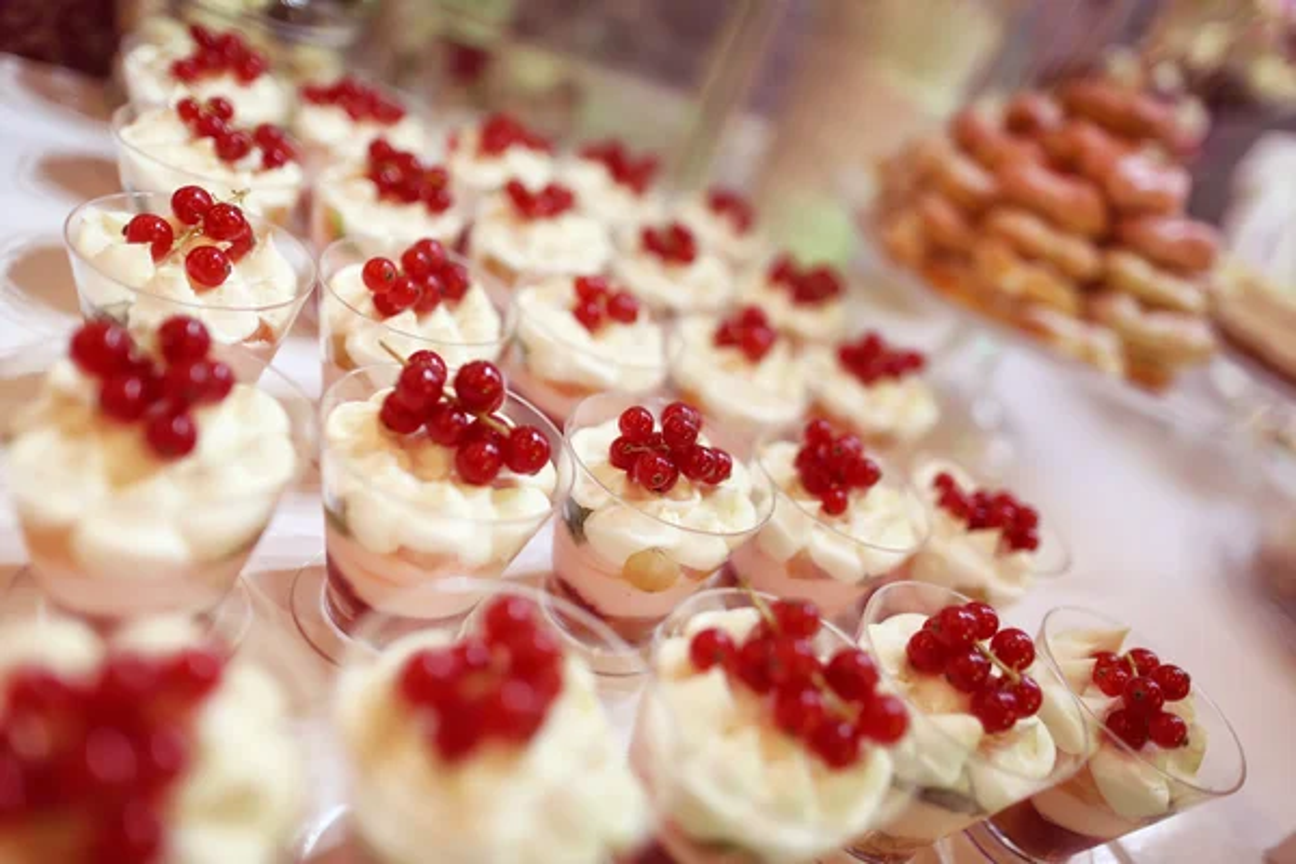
From one end to the other, the red currant cluster @ (806, 683) is roughly 2 inches.
Measured in 3D, the distance from the white cream topping @ (424, 493) to the red currant cluster @ (806, 683) is 4 inches.
The longest measurement of the glass rim @ (253, 219) is around 3 inches.
The actual length of the white cream topping @ (424, 493) is close to 2 inches.
